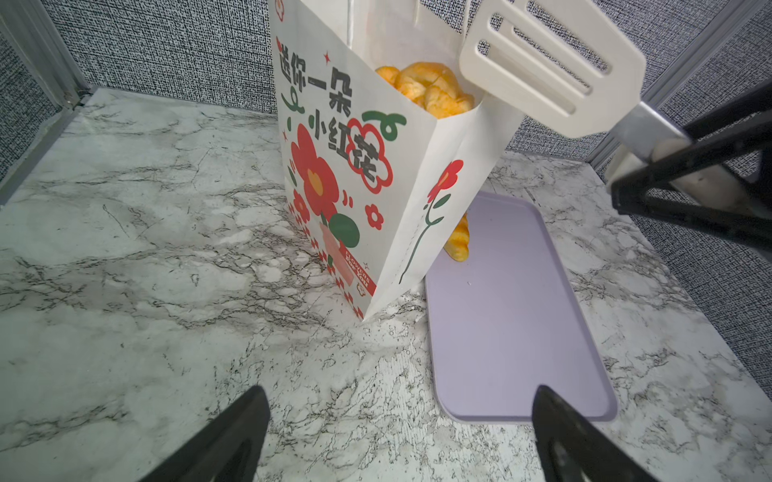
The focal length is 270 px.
Q1. How long do you think the purple tray is in m?
A1. 0.386

Q2. I need to know which of the bag and the purple tray is farther from the camera.
A2. purple tray

